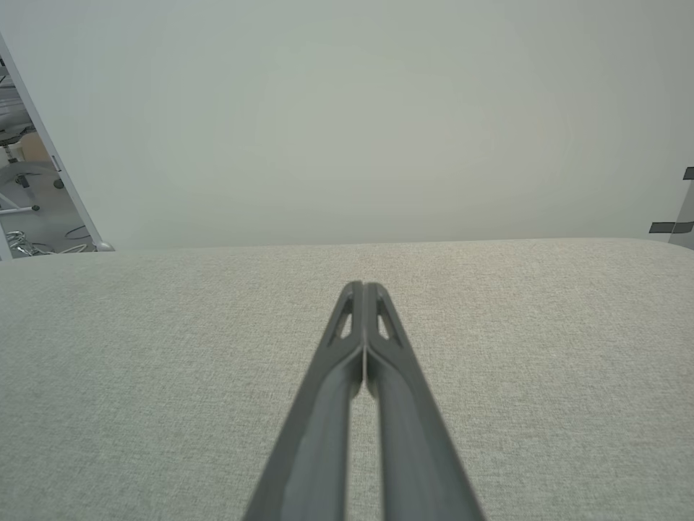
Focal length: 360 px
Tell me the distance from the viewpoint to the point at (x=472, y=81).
Depth: 51.5 centimeters.
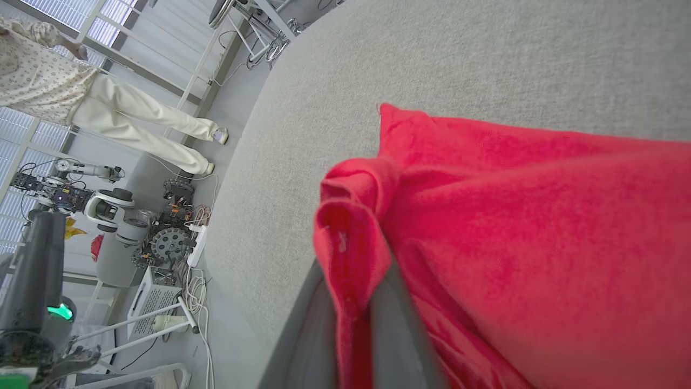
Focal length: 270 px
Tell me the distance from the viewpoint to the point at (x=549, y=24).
Depth: 15.5 centimeters.
